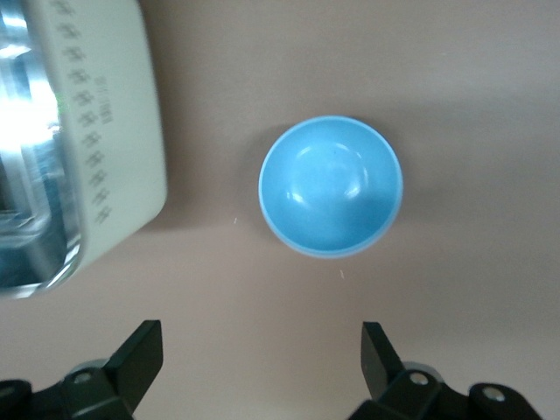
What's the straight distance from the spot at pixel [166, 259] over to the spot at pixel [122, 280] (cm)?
6.4 centimeters
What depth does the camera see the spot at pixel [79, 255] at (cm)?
22.0 centimeters
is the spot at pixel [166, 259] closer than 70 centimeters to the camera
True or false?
true
